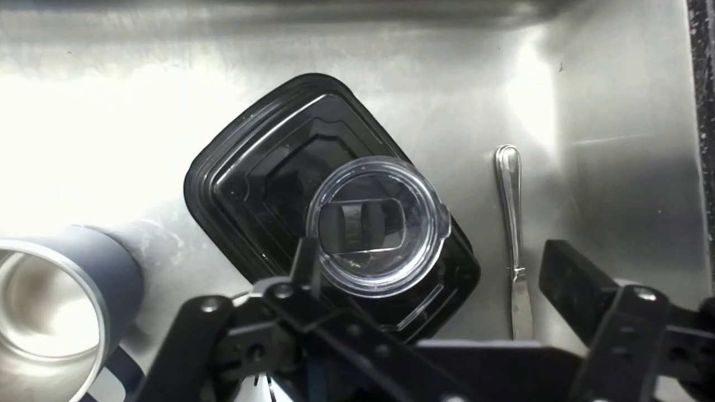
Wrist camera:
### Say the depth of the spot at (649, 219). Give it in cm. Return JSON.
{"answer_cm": 27.4}

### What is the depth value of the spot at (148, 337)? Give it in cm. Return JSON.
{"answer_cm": 28.8}

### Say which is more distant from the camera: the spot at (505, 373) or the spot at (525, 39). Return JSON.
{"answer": "spot at (525, 39)"}

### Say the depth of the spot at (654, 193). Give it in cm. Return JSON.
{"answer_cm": 26.9}

